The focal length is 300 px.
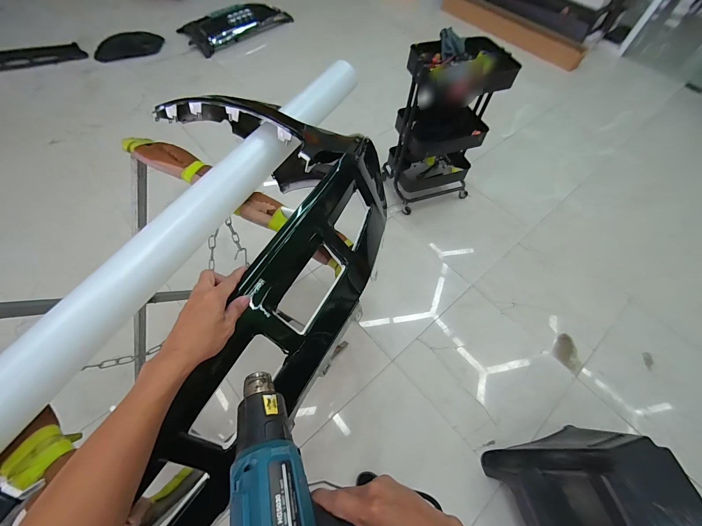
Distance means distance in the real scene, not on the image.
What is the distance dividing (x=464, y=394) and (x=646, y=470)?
58.1 cm

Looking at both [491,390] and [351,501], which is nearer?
[351,501]

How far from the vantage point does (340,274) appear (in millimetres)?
555

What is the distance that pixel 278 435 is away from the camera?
1.052 feet

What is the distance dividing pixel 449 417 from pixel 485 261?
810mm

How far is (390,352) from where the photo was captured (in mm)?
1395

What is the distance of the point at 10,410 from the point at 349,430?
3.433 feet

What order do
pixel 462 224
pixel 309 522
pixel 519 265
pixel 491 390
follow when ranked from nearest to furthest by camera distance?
1. pixel 309 522
2. pixel 491 390
3. pixel 519 265
4. pixel 462 224

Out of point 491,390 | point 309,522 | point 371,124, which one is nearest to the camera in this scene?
point 309,522

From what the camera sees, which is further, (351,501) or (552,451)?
(552,451)

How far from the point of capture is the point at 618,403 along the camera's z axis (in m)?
1.399

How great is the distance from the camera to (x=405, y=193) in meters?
1.792

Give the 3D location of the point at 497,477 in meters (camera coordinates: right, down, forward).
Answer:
(0.534, 0.784, 1.108)

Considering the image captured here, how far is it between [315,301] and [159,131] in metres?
1.804

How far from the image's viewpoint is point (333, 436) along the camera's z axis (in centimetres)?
121.0

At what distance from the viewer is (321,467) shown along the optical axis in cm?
116.3

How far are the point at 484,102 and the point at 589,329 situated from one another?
4.023 ft

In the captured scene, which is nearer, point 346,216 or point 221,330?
point 221,330

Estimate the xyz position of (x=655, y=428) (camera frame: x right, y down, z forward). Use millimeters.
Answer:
(1321, 721, 1316)

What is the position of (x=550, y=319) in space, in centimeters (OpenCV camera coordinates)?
(100.3, 28.2, 152.1)

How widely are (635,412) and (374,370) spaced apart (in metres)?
1.194

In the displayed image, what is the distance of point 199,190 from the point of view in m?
0.554

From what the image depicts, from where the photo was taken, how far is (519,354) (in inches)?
60.20
